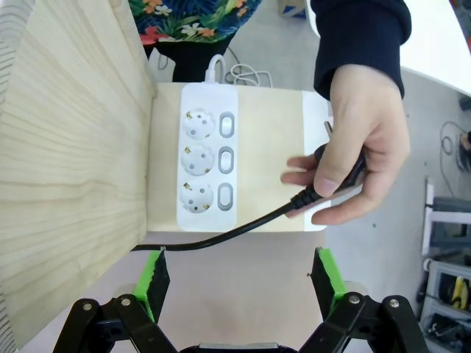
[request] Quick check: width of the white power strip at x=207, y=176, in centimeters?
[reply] I'd estimate 7 cm.
